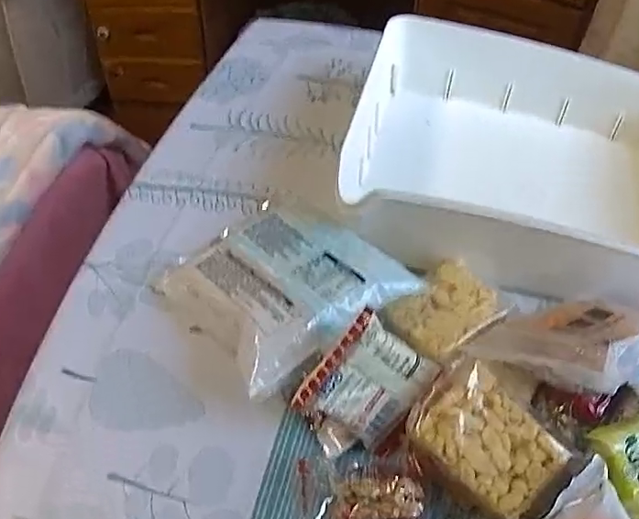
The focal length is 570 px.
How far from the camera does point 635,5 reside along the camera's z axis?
1.890 feet

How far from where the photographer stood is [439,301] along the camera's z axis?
0.43 metres

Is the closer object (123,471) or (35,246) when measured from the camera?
(123,471)

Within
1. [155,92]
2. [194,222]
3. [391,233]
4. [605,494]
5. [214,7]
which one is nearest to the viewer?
[605,494]

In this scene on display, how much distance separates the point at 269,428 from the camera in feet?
1.31

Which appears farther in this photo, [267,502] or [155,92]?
[155,92]

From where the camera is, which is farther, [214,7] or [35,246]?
[214,7]

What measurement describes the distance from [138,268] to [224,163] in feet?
0.48

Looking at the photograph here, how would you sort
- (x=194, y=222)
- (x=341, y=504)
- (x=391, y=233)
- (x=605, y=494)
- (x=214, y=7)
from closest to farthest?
(x=605, y=494), (x=341, y=504), (x=391, y=233), (x=194, y=222), (x=214, y=7)

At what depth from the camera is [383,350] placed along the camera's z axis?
0.40 metres

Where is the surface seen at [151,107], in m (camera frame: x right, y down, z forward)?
(-0.499, -0.464, 1.594)

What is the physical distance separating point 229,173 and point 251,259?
0.15 metres

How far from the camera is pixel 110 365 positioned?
43.0cm

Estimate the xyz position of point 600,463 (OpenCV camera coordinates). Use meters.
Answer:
(0.180, 0.126, 0.312)

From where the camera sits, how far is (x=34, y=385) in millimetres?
417

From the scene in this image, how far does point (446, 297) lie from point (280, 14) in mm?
1302

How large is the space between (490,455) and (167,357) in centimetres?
25.8

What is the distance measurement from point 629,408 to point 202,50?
1.33m

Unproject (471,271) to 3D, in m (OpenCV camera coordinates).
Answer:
(0.118, 0.008, 0.430)

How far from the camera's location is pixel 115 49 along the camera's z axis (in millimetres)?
1435

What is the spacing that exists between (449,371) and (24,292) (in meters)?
0.55

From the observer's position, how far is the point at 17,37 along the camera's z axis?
50.89 inches

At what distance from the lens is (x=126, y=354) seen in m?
0.44
